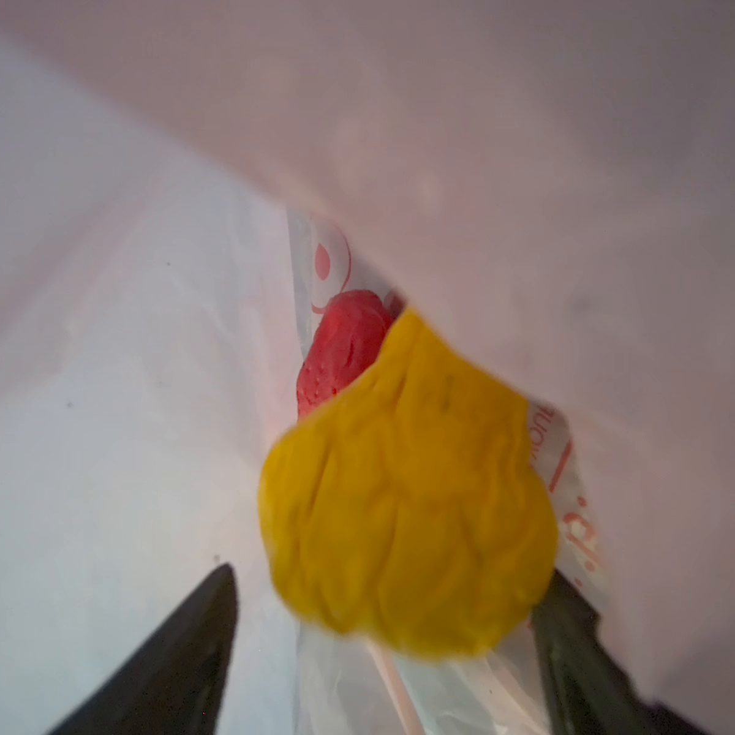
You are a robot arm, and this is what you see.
### Compute the left/right, up/down and forward/back components of the move to the blurred yellow-orange fruit @ (407,497), in the hand frame. I need it in centimetres.
right by 0.6 / up by 3.0 / back by 0.3

### I need the distance from the fingertips to the red fruit @ (345,350). I need it in centimetres. Leave out the unit.
8.5

